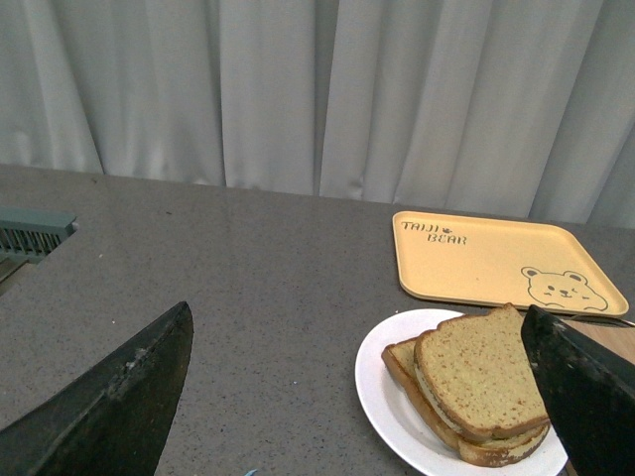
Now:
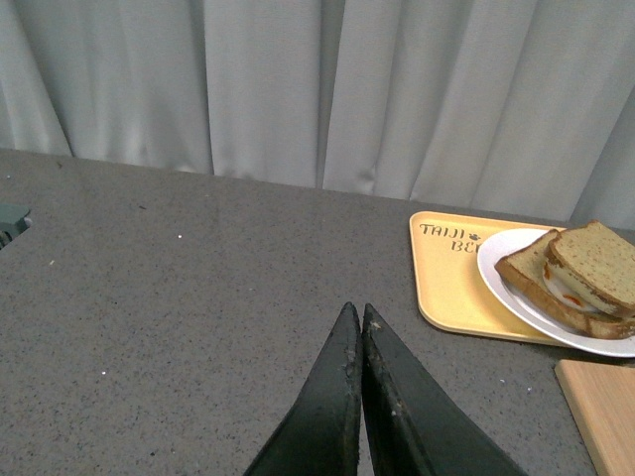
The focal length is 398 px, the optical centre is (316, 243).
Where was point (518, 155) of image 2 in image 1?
[480, 162]
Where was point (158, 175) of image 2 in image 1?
[178, 187]
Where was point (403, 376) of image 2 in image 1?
on the gripper
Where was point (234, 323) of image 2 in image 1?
[253, 297]
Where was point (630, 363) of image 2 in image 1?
[566, 319]
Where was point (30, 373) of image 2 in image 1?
[98, 332]
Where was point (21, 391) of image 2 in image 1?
[93, 344]
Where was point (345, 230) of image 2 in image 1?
[339, 227]
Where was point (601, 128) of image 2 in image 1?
[545, 139]
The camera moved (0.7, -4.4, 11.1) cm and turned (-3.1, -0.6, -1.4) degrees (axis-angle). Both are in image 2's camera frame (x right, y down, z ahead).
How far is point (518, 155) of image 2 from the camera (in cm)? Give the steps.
Match in image 1: (480, 162)
Lens distortion: small
Corrected for the turn = (480, 162) rotated by (3.1, 0.6, 1.4) degrees = (489, 143)
Disparity in x = 489 - 518 = -29 px
Pixels from centre = 489 - 316 = 173 px
Depth = (focal length × move right - pixels from centre × move ahead) / disparity = (398 × 0.7 - 173 × 11.1) / (-29) = (278.6 - 1920.3) / (-29) = -1641.7 / (-29) = 56.6 cm
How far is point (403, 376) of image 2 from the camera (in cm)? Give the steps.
Match in image 1: it moves with the camera, so can't triangulate
Depth by eye ≈ 7.1 cm
